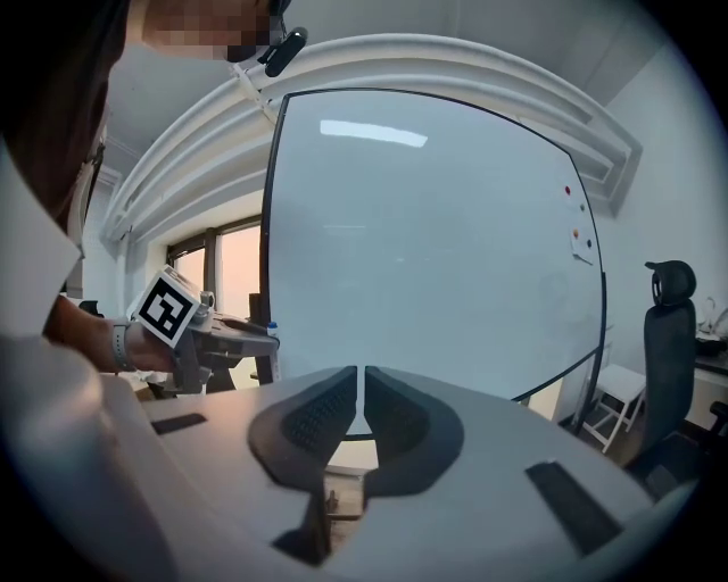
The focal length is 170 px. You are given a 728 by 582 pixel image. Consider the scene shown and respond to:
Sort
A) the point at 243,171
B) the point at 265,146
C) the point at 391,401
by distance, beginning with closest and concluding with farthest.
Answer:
the point at 391,401
the point at 265,146
the point at 243,171

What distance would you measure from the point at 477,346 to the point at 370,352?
9.07 inches

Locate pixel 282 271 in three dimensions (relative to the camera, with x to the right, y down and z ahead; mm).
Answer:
(-157, -25, 309)

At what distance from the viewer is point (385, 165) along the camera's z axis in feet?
1.06

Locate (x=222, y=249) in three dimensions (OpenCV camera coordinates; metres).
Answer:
(-1.333, -0.324, 1.323)

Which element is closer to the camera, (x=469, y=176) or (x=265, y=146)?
(x=469, y=176)

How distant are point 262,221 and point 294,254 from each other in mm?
107

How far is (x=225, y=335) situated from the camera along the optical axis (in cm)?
17.9

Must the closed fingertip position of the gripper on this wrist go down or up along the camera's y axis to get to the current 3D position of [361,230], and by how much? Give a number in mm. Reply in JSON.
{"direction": "up", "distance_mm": 155}

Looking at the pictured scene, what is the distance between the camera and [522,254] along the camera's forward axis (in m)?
0.33

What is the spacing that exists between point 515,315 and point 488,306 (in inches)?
3.65

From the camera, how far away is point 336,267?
0.31 meters

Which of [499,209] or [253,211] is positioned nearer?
[499,209]

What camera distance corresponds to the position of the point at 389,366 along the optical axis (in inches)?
12.14

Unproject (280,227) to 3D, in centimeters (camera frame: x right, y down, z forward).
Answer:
(-16.7, -11.1, 31.1)

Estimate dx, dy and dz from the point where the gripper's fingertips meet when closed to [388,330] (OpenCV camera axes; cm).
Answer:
(5.1, 3.3, 20.6)

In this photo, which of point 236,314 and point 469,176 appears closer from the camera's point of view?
point 469,176

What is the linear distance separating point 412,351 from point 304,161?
45.6cm

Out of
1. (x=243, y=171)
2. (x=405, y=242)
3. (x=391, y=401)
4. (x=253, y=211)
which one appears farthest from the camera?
(x=253, y=211)

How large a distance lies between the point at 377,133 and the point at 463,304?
43.0 centimetres

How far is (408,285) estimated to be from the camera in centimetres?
31.7

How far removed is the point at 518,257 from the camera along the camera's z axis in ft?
1.08

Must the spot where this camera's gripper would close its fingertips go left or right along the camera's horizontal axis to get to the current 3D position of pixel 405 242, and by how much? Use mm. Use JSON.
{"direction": "right", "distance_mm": 85}

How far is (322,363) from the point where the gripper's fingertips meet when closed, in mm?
233

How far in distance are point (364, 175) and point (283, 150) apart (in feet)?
0.67

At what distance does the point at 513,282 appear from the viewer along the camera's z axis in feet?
1.07

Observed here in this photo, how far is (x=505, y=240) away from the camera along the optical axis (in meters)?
0.33
